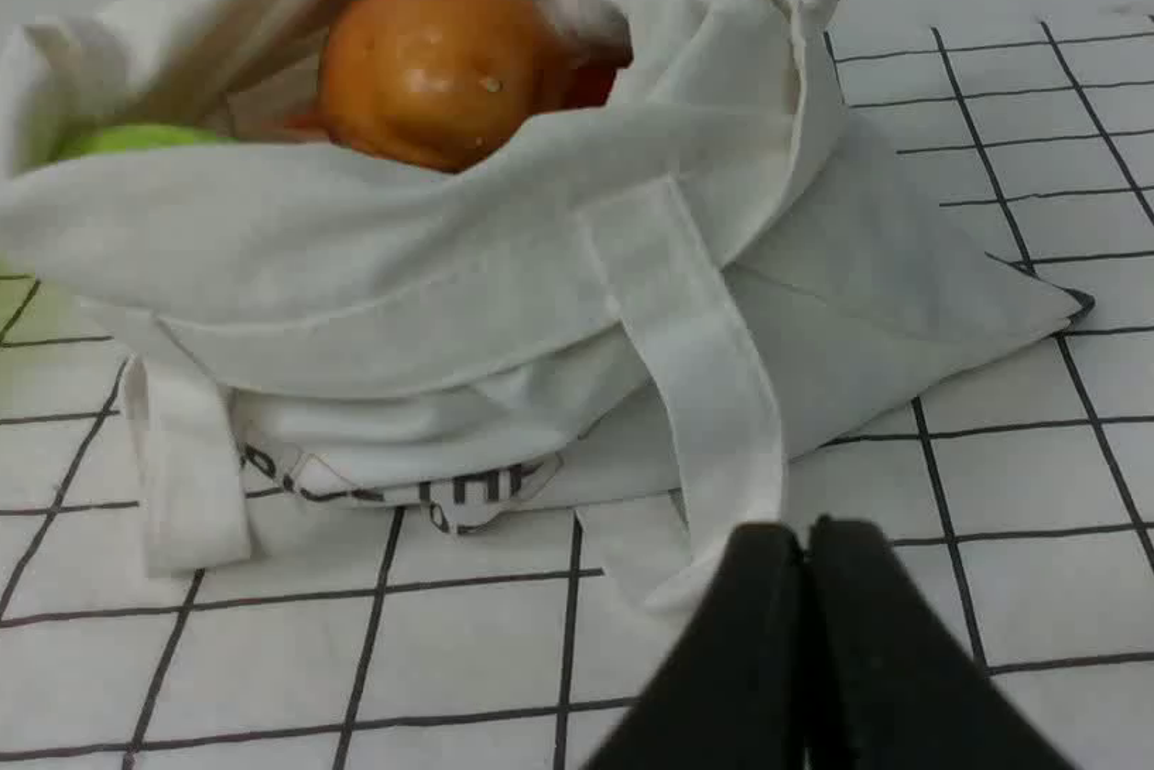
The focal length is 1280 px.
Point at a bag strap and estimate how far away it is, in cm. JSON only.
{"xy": [657, 270], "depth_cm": 28.0}
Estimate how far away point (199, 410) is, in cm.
30.1
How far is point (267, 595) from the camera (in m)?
0.314
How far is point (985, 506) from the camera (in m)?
0.334
